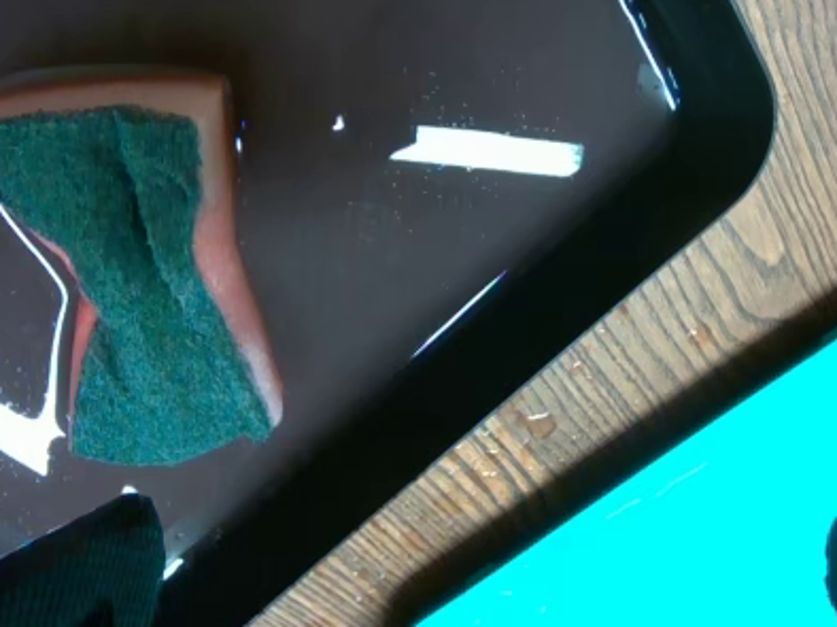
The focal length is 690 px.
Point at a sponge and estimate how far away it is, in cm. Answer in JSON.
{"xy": [96, 156], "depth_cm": 14.1}
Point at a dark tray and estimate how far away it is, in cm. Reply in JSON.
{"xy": [398, 18], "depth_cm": 17.7}
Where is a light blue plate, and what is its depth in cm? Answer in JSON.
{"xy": [672, 581], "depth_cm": 31.3}
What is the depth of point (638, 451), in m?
0.276
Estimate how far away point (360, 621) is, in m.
0.265
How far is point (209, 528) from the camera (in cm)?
21.7
